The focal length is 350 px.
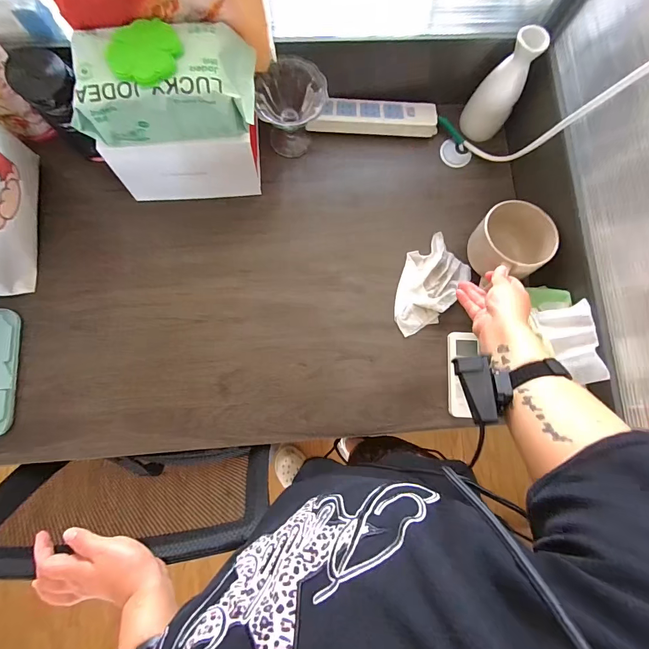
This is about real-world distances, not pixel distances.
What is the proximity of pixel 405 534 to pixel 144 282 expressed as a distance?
21.89 inches

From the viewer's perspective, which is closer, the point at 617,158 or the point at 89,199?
the point at 617,158

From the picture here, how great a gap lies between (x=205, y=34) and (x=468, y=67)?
1.409ft

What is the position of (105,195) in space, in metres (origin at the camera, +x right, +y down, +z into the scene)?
(-0.379, -0.223, 0.614)

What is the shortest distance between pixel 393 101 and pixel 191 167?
37.4 cm

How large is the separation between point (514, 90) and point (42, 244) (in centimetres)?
81.3

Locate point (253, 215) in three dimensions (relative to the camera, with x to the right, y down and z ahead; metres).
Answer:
(-0.127, -0.194, 0.629)

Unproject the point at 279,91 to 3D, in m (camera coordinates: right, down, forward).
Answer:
(-0.073, -0.379, 0.576)

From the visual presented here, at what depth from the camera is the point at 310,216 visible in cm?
62.1

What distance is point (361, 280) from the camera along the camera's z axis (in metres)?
0.61

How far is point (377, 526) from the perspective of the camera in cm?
22.6

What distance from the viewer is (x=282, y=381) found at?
0.57 meters

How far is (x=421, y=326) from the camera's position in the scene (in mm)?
606

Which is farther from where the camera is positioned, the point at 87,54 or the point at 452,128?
the point at 452,128

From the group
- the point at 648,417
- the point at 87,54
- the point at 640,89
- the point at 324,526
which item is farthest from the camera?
the point at 648,417

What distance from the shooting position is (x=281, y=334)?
1.933 ft

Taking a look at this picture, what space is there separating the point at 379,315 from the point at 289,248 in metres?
0.20

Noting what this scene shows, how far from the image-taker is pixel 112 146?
0.50 m

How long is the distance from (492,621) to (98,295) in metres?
0.66

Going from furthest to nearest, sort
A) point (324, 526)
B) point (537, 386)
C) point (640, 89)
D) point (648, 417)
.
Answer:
point (648, 417) > point (640, 89) > point (537, 386) > point (324, 526)

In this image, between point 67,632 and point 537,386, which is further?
point 67,632

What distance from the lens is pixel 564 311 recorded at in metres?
0.51

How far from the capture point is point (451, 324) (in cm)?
61.0
